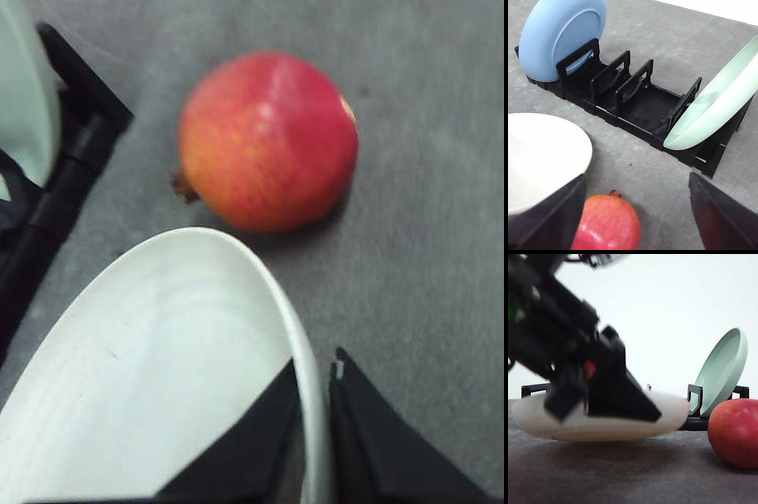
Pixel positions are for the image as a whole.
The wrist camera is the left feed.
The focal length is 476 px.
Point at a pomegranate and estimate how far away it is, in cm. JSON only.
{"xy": [268, 143], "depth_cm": 18.8}
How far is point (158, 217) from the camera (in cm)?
28.4
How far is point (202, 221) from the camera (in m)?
0.269
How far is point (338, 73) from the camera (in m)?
0.293
